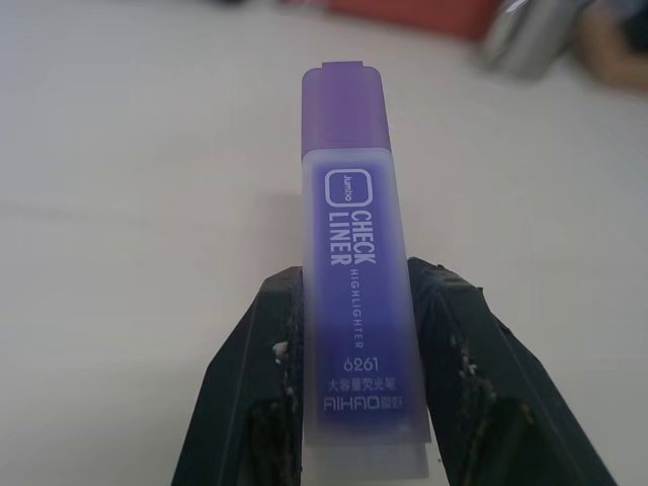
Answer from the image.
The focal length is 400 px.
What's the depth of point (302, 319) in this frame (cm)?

Roughly 8.4cm.

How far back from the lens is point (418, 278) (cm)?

Roughly 8.8cm from the viewpoint.

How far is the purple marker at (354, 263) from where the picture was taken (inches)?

Approximately 3.5in.

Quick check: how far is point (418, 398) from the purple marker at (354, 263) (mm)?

approx 31mm

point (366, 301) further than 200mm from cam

no

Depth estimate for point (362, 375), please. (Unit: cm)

It's 7.9cm away.

